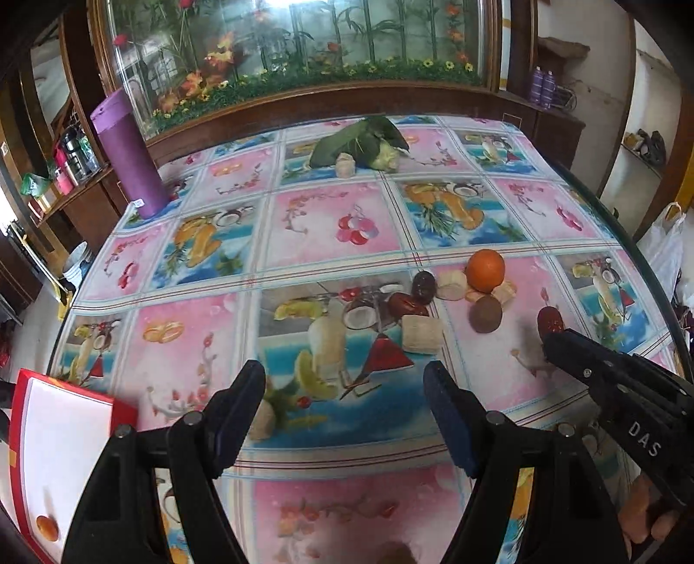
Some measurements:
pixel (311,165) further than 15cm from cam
yes
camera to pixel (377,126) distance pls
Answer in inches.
11.4in
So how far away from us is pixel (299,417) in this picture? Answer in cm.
15.5cm
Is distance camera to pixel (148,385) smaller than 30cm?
yes
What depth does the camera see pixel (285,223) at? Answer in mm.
270mm
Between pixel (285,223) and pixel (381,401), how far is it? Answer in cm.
20.0cm
